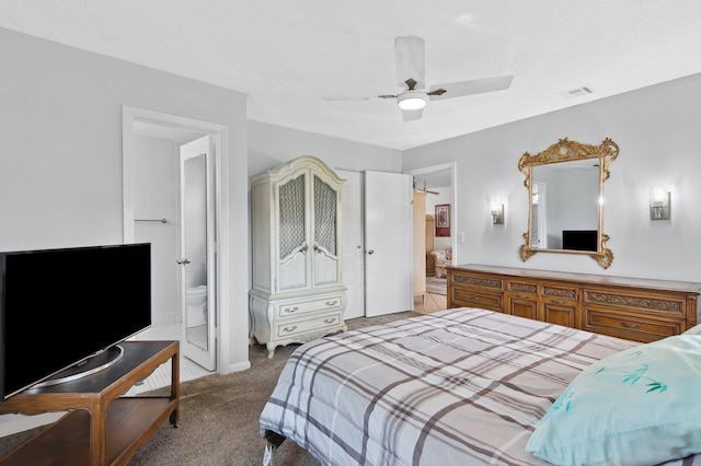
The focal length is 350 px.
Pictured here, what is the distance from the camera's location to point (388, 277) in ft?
16.3

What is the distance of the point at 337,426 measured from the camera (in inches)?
55.6

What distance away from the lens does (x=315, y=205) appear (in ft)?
12.2

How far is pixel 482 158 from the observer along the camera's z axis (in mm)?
4254

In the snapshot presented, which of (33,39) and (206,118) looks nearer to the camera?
(33,39)

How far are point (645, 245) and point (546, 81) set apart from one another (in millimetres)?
1635

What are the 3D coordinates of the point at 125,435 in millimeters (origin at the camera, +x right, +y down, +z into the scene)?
(-1165, 1052, 1822)

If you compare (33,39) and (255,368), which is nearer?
(33,39)

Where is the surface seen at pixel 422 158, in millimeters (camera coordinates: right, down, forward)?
(1019, -1066, 5000)

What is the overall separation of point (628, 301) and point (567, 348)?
1.41 meters

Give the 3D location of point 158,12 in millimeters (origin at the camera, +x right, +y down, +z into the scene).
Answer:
(-1087, -1248, 1991)

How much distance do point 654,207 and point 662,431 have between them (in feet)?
9.54

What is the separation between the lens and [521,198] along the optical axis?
3.89 meters

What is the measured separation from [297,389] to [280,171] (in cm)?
225

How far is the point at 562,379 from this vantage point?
1385 mm

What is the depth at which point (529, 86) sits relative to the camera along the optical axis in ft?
9.73

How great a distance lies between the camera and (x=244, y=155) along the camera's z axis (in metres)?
3.13

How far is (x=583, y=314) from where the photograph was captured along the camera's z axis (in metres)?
2.93

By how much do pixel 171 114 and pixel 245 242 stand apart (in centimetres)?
118

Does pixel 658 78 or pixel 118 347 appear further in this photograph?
pixel 658 78

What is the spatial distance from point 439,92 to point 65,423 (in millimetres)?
2877
